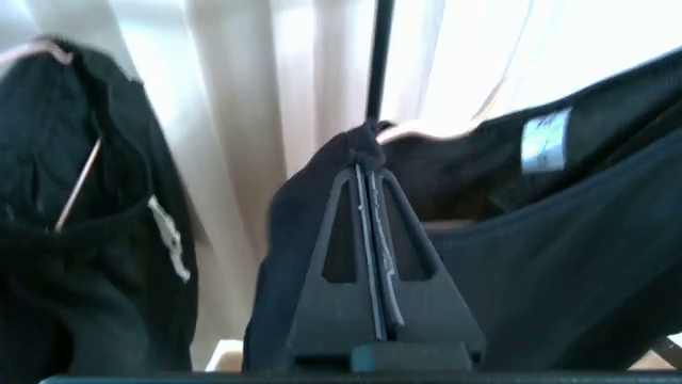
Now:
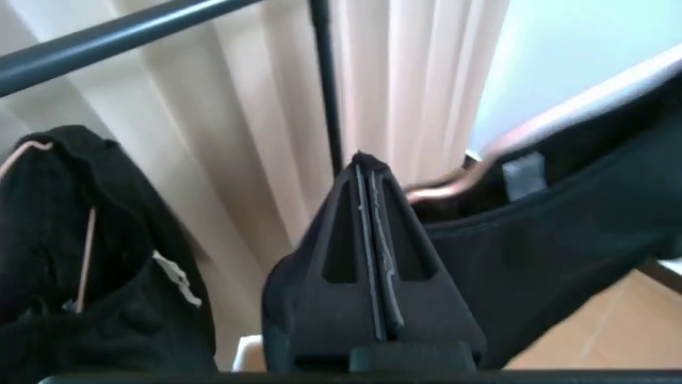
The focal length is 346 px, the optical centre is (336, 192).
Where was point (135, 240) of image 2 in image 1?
[136, 179]
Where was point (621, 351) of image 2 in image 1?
out of view
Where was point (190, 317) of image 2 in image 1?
[174, 289]
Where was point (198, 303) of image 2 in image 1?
[186, 277]
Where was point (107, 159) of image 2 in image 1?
[127, 93]
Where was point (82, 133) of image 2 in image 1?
[108, 61]
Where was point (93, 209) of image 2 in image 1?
[99, 140]
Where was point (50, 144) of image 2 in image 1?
[71, 56]
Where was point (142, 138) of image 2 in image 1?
[168, 89]
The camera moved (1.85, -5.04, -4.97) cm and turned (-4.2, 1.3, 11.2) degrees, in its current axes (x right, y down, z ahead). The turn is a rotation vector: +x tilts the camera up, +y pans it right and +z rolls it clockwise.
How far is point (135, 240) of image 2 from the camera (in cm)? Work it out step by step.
Match in image 1: (136, 179)
Lens distortion: small
With the camera's turn undone = (136, 179) rotated by (4.2, -1.3, -11.2) degrees = (124, 194)
Shift in y = 194 - 240 = -46 px
Pixels from centre = 194 - 192 = 2 px
Depth = (focal length × move down - pixels from centre × move ahead) / shift = (346 × (-5.04) - 2 × (-4.97)) / (-46) = (-1743.84 - (-9.94)) / (-46) = -1733.9 / (-46) = 37.7 cm
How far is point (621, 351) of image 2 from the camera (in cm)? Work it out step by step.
Match in image 1: out of view, so can't triangulate
Depth by eye ≈ 112.3 cm
